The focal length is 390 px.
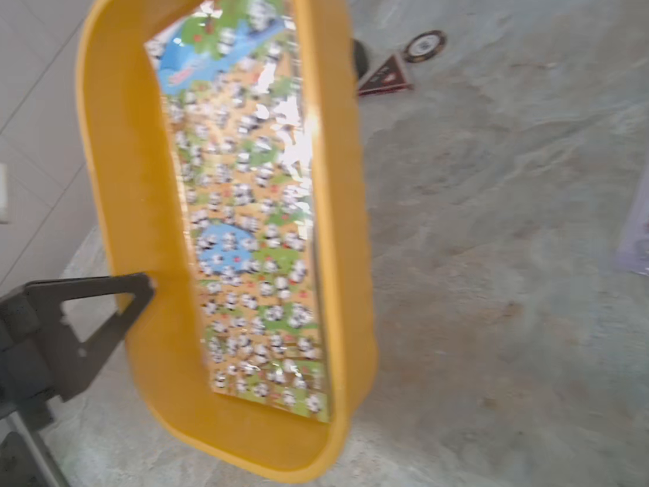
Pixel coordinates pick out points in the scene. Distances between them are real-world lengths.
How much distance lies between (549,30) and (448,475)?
37.0cm

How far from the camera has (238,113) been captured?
242 mm

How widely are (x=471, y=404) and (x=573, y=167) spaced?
0.181 m

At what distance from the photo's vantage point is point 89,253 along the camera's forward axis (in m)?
0.549

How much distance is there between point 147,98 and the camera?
265 mm

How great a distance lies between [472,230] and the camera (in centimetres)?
35.3

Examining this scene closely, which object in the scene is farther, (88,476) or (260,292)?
(88,476)

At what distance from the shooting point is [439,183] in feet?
1.277

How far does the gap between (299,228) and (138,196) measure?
4.87 inches

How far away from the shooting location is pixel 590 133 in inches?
14.39

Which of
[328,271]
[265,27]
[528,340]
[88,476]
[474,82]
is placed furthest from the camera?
[474,82]

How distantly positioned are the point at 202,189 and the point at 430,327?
19.3cm

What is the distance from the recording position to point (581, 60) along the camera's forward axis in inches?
15.95

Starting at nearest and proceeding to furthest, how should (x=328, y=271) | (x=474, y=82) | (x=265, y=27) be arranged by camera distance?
(x=328, y=271) → (x=265, y=27) → (x=474, y=82)

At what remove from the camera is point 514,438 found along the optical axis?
0.268 metres

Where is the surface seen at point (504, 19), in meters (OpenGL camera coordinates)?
(0.161, 0.198, -0.467)

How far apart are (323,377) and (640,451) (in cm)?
16.6

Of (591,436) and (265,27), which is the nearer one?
(265,27)

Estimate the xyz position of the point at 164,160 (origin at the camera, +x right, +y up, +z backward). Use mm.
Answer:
(-118, 57, -277)

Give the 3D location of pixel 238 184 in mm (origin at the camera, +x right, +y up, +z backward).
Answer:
(-56, 34, -250)

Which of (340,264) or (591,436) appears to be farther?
(591,436)

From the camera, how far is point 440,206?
1.231ft

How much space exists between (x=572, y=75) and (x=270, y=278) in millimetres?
306
